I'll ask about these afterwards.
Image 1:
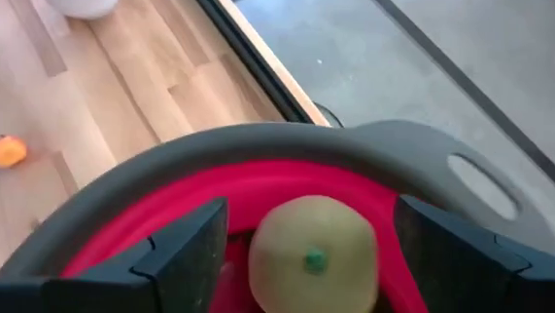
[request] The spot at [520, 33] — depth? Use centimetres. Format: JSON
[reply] {"estimate_cm": 158.6}
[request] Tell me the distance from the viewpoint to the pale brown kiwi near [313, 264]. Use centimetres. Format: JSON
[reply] {"estimate_cm": 10.0}
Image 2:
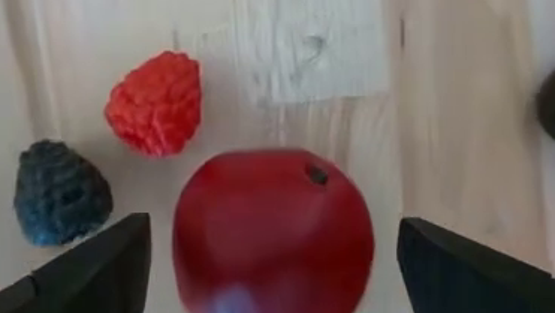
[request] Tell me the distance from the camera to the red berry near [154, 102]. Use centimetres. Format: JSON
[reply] {"estimate_cm": 11.3}
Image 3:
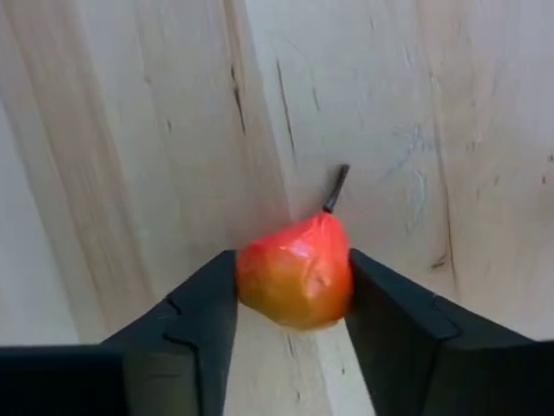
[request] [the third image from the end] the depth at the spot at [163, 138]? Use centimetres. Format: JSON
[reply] {"estimate_cm": 35.9}
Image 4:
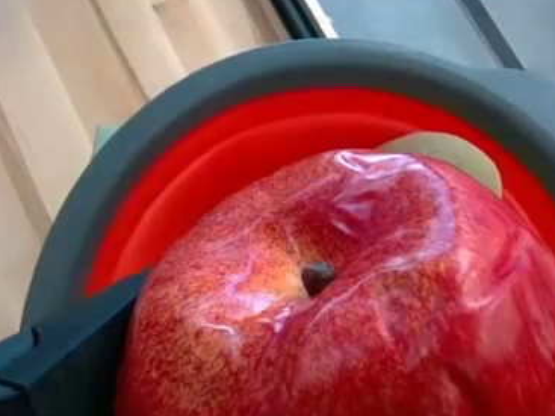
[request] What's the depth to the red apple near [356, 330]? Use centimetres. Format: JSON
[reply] {"estimate_cm": 6.5}
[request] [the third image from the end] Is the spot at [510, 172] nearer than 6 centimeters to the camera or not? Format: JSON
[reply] {"estimate": false}
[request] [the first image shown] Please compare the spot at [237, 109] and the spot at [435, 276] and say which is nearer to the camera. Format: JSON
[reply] {"estimate": "spot at [435, 276]"}
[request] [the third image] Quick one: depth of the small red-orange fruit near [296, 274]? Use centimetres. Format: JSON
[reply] {"estimate_cm": 8.7}
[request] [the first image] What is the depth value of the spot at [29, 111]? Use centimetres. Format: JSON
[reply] {"estimate_cm": 36.4}
